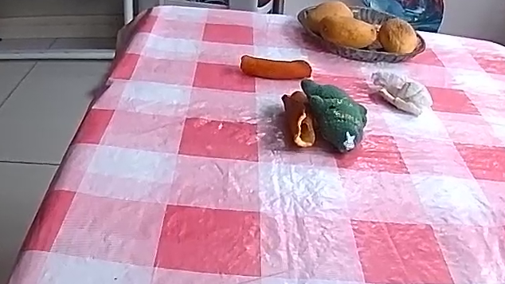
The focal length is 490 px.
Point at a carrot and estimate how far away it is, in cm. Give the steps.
Position in the image: (253, 66)
Edges: (239, 65), (312, 72)
Size in the image = √((312 − 239)² + (72 − 65)²) = 73 px
Physical size ≈ 6.9 cm
Depth = focal length × physical size ÷ size in the image = 490 × 6.9 ÷ 73 = 46.3 cm
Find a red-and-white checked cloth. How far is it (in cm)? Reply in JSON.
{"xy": [200, 275], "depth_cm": 24.9}
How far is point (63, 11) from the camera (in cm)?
162.5
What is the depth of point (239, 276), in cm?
25.0
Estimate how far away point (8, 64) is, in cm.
153.1
